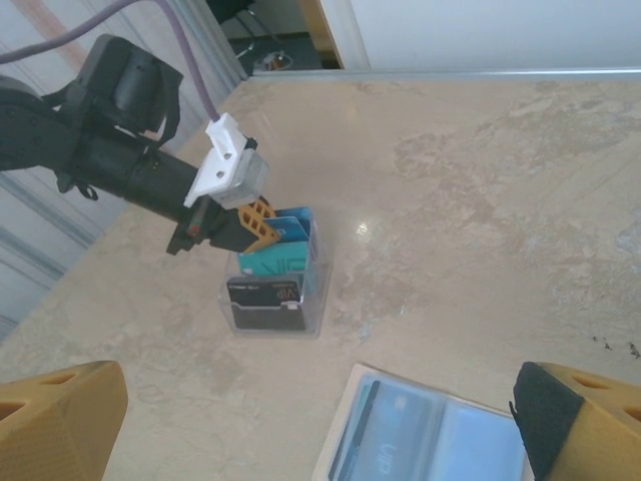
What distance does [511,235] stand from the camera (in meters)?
0.394

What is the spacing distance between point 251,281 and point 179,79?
200 mm

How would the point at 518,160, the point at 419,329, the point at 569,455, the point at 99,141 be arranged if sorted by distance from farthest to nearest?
1. the point at 518,160
2. the point at 419,329
3. the point at 99,141
4. the point at 569,455

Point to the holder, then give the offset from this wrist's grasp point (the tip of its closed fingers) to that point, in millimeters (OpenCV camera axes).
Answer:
(476, 446), offset (119, 124, 203)

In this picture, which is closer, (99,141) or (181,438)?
(99,141)

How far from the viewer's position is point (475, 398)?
320 millimetres

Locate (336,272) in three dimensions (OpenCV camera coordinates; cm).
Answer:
(2.0, 3.9, 45.1)

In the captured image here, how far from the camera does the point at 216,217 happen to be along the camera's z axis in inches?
14.01

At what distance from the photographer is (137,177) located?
13.35 inches

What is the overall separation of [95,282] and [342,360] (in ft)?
1.457

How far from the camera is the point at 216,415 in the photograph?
0.399m

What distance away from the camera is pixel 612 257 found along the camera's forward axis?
34.5 centimetres

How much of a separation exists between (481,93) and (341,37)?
1.130 ft

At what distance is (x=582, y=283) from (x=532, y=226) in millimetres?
73

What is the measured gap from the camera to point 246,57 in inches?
119.79

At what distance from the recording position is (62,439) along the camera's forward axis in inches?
2.89

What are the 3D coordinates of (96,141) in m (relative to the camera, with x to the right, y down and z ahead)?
(-0.182, -0.079, 0.322)

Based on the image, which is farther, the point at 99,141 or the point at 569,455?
the point at 99,141
